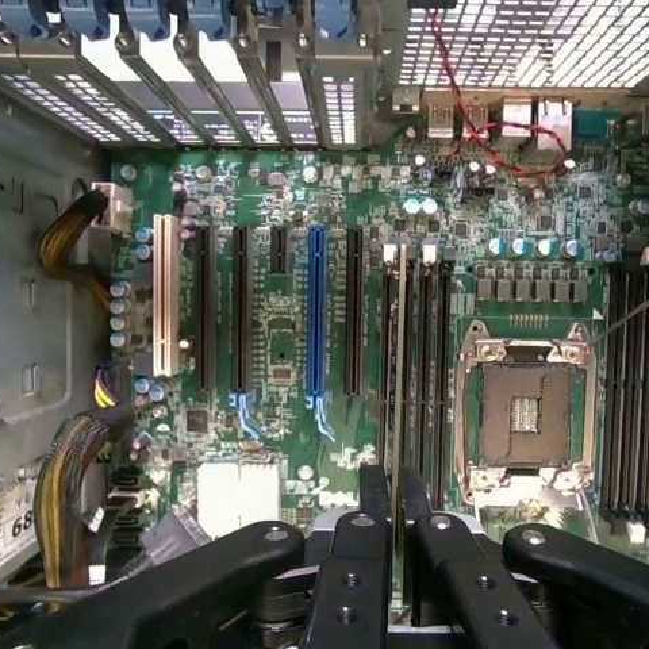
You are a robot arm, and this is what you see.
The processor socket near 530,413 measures 7.7 centimetres across.
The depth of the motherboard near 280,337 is 29.2 centimetres.
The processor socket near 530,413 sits 29.2 centimetres from the camera.
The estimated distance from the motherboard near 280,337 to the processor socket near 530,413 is 14.3 centimetres.
